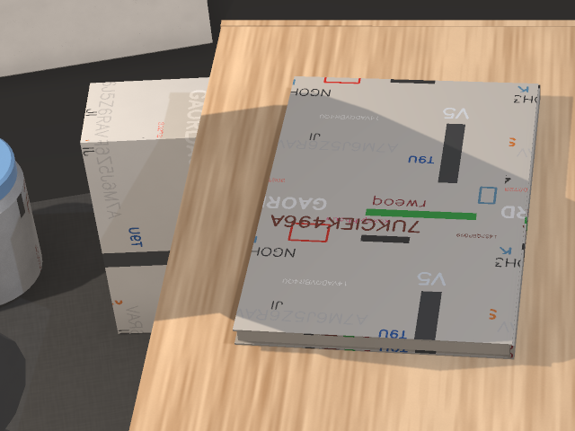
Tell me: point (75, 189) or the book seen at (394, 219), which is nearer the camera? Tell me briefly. The book seen at (394, 219), it seems.
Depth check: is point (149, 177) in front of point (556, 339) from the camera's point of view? no
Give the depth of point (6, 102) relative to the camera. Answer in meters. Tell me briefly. Looks like 2.65 meters.
